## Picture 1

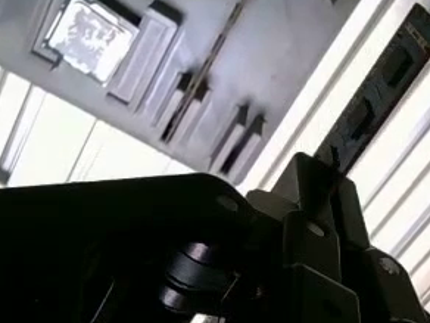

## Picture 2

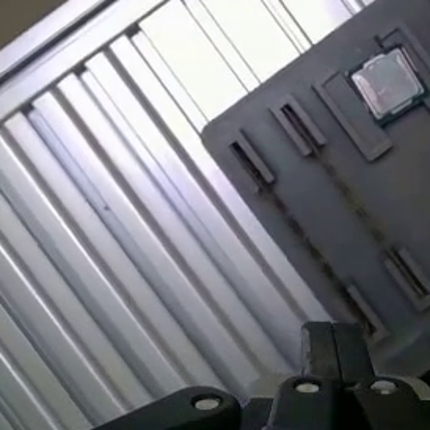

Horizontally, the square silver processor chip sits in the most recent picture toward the right.
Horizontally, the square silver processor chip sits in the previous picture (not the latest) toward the left.
